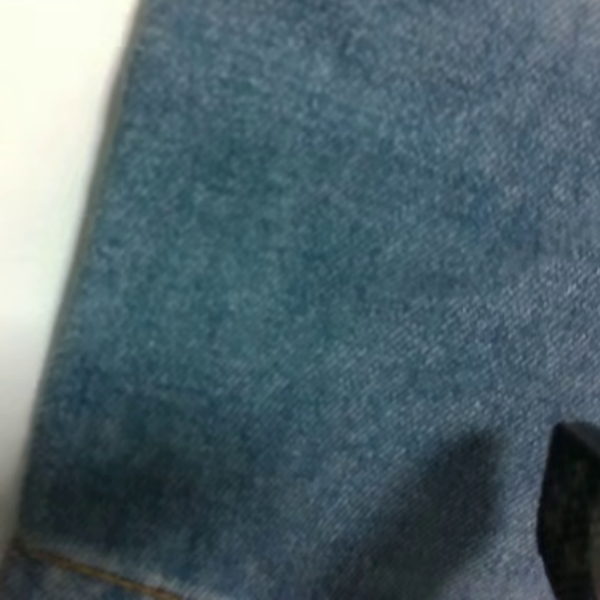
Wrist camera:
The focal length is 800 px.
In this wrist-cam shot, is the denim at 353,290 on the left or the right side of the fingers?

right

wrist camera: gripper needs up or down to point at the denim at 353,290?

up

